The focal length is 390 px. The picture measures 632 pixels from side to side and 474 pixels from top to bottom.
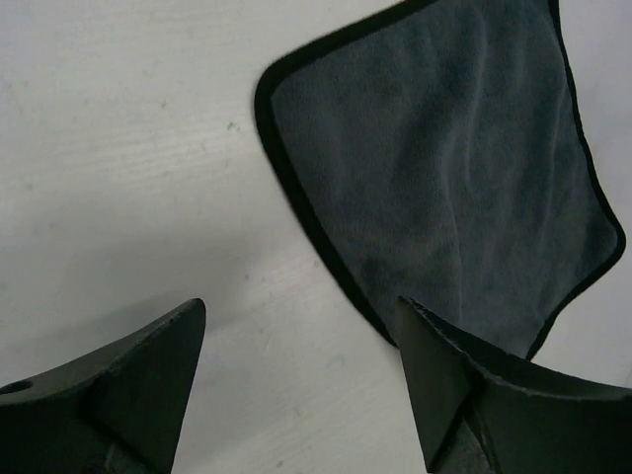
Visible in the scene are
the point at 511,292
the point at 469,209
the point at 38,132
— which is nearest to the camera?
the point at 38,132

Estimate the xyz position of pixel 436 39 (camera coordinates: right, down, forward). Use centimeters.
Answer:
(7.6, -13.3, 25.2)

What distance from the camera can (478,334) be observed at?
29.2cm

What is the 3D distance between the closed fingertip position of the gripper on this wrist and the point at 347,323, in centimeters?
9.2

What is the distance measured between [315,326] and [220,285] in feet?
0.202

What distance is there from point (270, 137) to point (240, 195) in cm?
3.4

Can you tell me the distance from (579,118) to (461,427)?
0.358 metres

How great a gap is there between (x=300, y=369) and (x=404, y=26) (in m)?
0.218

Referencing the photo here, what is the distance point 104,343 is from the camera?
0.557 feet

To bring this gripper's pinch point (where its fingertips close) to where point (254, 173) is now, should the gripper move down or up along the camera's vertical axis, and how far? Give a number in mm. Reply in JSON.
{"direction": "up", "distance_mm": 59}

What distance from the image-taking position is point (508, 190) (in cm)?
29.9

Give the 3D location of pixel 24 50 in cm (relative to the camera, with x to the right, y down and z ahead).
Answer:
(-11.7, -7.4, 14.9)

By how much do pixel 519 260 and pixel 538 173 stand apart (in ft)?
0.244

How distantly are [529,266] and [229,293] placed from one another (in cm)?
25.2

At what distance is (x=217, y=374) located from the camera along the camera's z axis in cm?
19.6

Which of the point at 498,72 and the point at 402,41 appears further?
the point at 498,72

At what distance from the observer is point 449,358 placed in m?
0.089

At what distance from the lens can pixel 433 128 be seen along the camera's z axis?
0.254 meters

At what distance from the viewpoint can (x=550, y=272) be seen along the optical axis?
334 millimetres

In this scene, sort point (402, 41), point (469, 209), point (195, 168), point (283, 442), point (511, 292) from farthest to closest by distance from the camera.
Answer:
point (511, 292) → point (469, 209) → point (402, 41) → point (283, 442) → point (195, 168)

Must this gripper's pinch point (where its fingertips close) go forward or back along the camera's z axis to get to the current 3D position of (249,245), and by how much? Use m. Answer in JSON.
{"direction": "forward", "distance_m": 0.052}

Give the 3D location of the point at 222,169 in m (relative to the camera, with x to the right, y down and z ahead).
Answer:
(-0.049, -0.035, 0.191)

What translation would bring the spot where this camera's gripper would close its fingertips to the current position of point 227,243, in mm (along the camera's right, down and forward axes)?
(-40, -23, 46)

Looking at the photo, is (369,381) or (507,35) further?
(507,35)

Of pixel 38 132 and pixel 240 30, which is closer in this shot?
pixel 38 132

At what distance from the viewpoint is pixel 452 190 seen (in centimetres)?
26.9

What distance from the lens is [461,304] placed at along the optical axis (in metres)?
0.275
